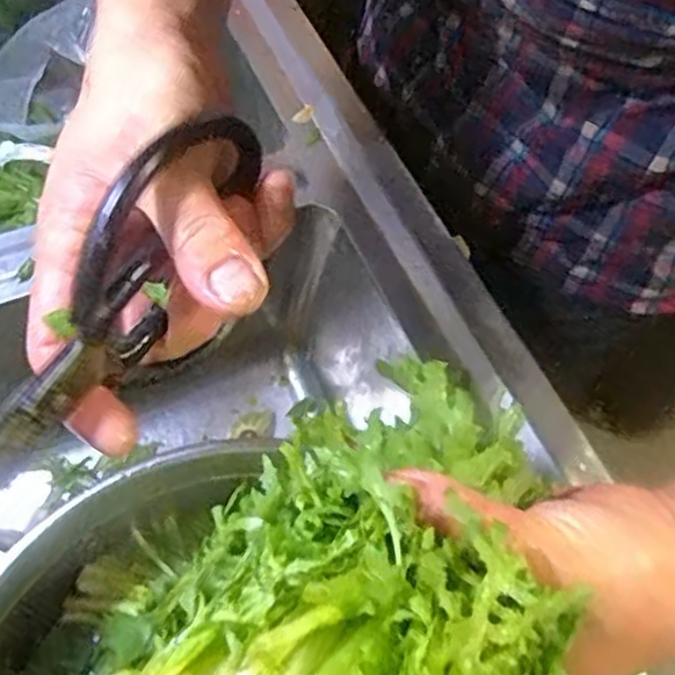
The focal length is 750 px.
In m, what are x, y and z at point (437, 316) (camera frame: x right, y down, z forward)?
(0.063, -0.018, 0.502)

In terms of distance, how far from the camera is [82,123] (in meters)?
0.281

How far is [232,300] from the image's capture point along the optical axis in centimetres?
26.6

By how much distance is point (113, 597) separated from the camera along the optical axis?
48.9 cm

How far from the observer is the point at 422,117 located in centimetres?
62.8

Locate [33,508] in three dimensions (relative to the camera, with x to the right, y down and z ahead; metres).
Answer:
(-0.262, 0.141, 0.646)

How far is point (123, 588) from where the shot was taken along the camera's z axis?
492mm

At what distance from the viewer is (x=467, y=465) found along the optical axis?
0.991 feet

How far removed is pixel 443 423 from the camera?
0.316m

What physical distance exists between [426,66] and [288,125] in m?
0.143

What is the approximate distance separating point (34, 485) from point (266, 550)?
449 mm

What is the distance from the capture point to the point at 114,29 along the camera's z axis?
0.285 m

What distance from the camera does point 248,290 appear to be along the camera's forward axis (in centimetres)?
26.8

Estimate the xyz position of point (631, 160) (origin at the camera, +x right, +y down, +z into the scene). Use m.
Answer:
(0.204, -0.127, 0.530)
